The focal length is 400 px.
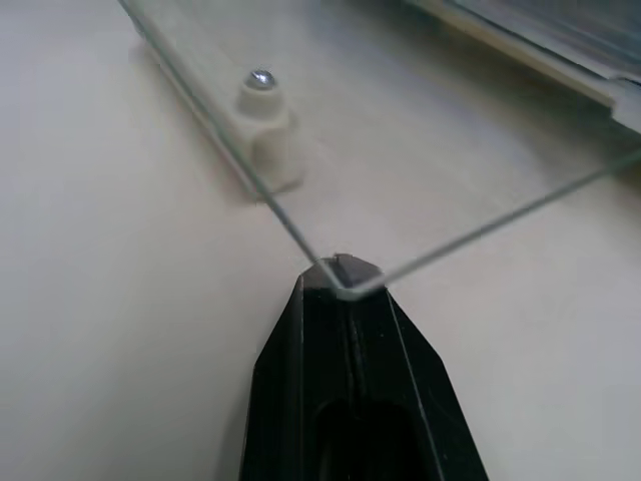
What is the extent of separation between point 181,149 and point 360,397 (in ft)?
0.41

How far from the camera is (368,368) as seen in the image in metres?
0.06

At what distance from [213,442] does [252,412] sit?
0.119 feet

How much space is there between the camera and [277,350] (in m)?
0.07

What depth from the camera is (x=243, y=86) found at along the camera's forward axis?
0.348 ft

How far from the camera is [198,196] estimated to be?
0.14m

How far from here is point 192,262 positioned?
11.8cm

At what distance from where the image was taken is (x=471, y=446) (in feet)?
0.18

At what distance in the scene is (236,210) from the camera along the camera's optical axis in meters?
0.13

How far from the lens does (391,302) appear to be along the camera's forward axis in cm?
7.4

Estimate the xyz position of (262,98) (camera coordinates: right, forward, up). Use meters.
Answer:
(-0.014, 0.105, 0.038)

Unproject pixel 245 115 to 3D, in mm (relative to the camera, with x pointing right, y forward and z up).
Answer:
(-19, 111, 35)

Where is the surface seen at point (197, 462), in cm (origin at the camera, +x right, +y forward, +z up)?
(-2.5, 8.5, -4.8)

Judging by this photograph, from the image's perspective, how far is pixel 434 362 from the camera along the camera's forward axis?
6.5cm
